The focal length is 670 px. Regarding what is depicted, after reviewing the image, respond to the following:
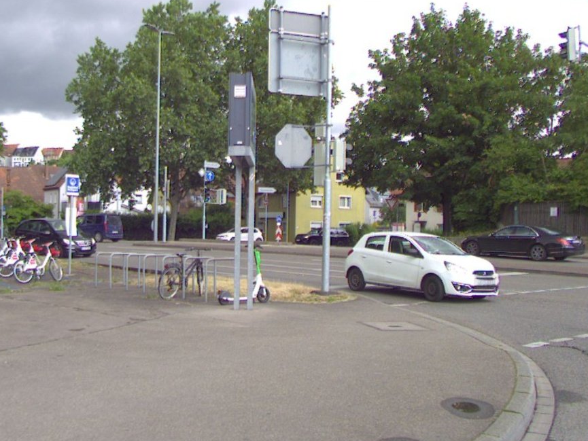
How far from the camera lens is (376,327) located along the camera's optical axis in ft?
35.1

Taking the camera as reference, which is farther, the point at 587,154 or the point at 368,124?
the point at 368,124

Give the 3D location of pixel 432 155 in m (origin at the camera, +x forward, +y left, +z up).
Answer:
(44.77, -8.44, 3.91)

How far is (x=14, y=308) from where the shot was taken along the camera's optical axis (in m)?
11.5

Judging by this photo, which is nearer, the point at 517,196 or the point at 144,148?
the point at 517,196

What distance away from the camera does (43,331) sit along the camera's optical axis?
900 cm

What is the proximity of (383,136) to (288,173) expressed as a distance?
49.3 feet

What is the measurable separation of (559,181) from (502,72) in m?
10.0

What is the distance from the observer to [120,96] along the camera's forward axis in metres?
52.2

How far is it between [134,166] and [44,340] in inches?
2189

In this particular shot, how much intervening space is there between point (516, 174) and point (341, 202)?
131ft

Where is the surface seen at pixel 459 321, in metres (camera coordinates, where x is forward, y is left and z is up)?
(11.93, -2.68, -1.62)

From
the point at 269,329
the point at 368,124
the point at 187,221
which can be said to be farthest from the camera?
the point at 187,221

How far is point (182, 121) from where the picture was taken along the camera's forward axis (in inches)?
2111

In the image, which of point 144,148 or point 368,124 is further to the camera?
point 144,148

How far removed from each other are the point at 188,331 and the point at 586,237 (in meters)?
29.3

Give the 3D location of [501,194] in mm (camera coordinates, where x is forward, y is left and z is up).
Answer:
(38834, -10805, 1302)

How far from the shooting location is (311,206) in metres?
74.9

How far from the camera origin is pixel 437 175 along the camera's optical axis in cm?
4595

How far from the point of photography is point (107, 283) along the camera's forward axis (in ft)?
58.0

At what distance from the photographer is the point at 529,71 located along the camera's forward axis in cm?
4078

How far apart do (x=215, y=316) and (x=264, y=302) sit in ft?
6.95

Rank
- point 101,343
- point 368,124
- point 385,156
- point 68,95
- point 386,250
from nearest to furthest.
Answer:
1. point 101,343
2. point 386,250
3. point 368,124
4. point 385,156
5. point 68,95
